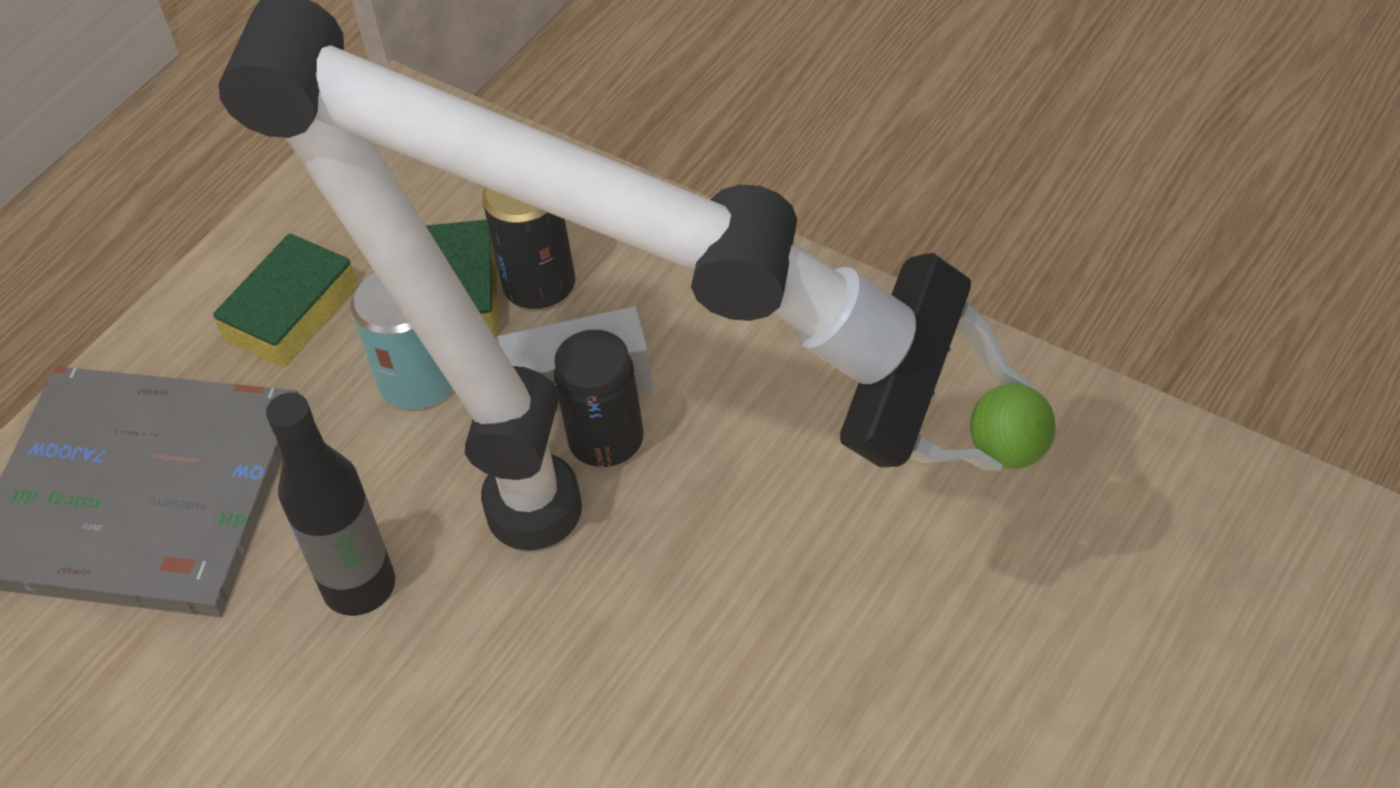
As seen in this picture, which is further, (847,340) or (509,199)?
(509,199)

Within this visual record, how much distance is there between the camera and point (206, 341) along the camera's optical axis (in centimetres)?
161.8

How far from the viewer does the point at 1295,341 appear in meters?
2.561

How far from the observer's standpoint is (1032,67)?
2.937 meters

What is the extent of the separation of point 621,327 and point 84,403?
468mm

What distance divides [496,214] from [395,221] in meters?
0.329

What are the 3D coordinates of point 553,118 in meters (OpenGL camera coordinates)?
(-0.237, 0.446, -2.938)

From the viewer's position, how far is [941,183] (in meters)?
2.793

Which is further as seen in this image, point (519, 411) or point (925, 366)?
point (519, 411)

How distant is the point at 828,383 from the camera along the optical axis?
1543 millimetres

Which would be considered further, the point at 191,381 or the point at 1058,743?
the point at 191,381

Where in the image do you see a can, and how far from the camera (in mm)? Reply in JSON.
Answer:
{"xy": [529, 251], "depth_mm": 1549}

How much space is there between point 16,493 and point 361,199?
52.0 centimetres

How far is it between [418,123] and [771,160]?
5.807ft

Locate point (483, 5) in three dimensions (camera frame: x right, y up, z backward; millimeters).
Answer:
(-345, 620, -2897)

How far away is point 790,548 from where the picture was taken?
1.444 m

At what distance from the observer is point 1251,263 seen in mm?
2654

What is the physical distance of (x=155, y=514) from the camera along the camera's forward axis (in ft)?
4.859

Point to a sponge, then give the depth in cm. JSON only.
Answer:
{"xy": [285, 299], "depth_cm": 159.4}
